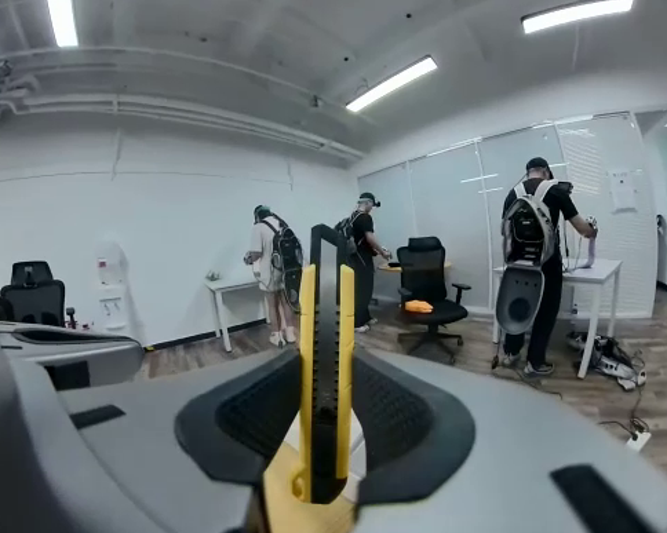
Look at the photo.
<question>What's the depth of the surface at (375,139) in this frame?</question>
<answer>around 3.21 metres</answer>
<question>Which one's nearer, the surface at (153,135) or the surface at (408,101)?</question>
<answer>the surface at (153,135)</answer>
<question>Does the camera see the surface at (385,244) at a greater distance than the surface at (422,139)? Write 1 for yes and 0 for no.</question>
<answer>1</answer>
<question>What is the depth value of the surface at (166,149)?</question>
<answer>around 1.79 metres</answer>
<question>Tell me the distance between the camera and the surface at (350,130).</question>
<answer>around 3.46 metres</answer>
<question>how far is it the surface at (408,101) to the surface at (422,139)</question>
<answer>around 0.73 metres</answer>
